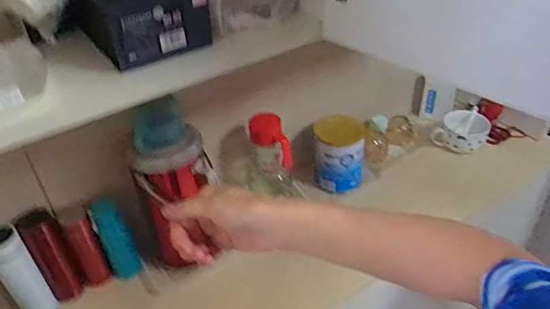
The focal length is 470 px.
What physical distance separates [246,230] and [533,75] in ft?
1.067

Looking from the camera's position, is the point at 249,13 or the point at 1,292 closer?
the point at 249,13

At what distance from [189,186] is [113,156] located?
152 millimetres

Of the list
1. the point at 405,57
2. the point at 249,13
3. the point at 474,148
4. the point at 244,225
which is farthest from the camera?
the point at 474,148

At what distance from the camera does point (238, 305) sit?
3.277ft

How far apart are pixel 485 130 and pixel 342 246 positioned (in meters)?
0.987

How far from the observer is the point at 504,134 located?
1349 millimetres

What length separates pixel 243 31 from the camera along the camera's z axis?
67.7cm

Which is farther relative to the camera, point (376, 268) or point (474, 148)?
point (474, 148)

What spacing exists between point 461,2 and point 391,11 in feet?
0.403

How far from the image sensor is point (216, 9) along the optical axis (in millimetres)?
635

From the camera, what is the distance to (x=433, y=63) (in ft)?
1.789

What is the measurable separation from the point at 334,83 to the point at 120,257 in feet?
2.889

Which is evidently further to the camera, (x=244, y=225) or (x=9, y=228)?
(x=9, y=228)

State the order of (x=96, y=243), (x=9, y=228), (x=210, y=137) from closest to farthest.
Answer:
(x=9, y=228) → (x=96, y=243) → (x=210, y=137)

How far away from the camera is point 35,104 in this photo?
525mm

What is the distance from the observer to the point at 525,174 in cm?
129.0

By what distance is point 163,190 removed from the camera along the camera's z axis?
89.2 cm

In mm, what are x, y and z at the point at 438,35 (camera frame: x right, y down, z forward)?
(173, -126, 493)

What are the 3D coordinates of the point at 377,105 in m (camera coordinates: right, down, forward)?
(0.331, -0.160, 1.511)

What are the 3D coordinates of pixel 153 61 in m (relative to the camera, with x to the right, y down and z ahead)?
(-0.160, -0.123, 0.612)

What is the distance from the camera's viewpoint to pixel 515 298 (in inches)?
16.10

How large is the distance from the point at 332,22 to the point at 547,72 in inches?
11.73
